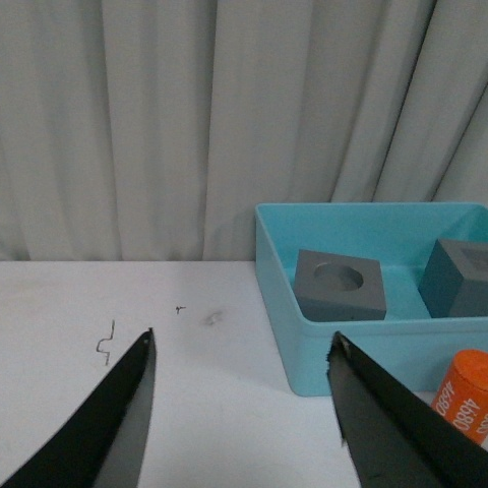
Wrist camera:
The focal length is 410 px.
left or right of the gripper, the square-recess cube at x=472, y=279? Right!
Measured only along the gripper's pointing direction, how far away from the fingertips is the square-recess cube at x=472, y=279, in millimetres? That'd be 275 millimetres.
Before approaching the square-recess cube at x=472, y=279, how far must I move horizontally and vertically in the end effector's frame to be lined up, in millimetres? It's 282 millimetres to the right and 170 millimetres down.
